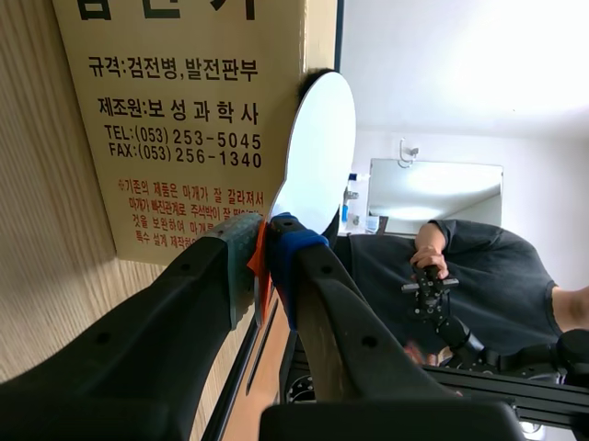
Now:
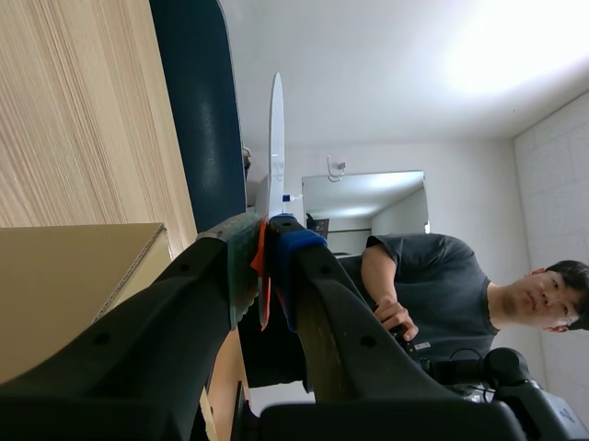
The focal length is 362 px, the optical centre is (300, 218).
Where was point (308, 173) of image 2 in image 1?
[378, 154]
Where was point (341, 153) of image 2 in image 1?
[415, 139]
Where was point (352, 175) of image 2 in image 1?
[424, 161]
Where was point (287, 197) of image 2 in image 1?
[354, 176]
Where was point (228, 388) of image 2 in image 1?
hidden
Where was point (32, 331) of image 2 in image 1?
out of view
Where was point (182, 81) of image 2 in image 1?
out of view
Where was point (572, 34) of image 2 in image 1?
out of view
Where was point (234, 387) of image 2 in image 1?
hidden
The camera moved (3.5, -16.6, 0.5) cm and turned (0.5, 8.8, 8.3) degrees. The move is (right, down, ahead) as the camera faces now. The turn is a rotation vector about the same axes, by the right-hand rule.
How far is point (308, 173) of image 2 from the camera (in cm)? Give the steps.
Same point in image 1: (378, 154)
Lens distortion: small
Without the rotation = (378, 154) rotated by (-0.5, -8.8, -8.3) degrees = (312, 152)
Parallax in y = 152 - 173 = -21 px
Pixels from centre = 152 - 218 = -66 px
Depth = (focal length * move down - pixels from centre * move ahead) / parallax = (362 * (-16.6) - (-66) * 0.5) / (-21) = (-6009.2 - (-33)) / (-21) = -5976.2 / (-21) = 284.6 cm
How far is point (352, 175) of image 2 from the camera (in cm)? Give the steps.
Same point in image 1: (424, 161)
Lens distortion: small
Without the rotation = (424, 161) rotated by (-0.5, -8.8, -8.3) degrees = (356, 154)
Parallax in y = 154 - 175 = -21 px
Pixels from centre = 154 - 218 = -64 px
Depth = (focal length * move down - pixels from centre * move ahead) / parallax = (362 * (-16.6) - (-64) * 0.5) / (-21) = (-6009.2 - (-32)) / (-21) = -5977.2 / (-21) = 284.6 cm
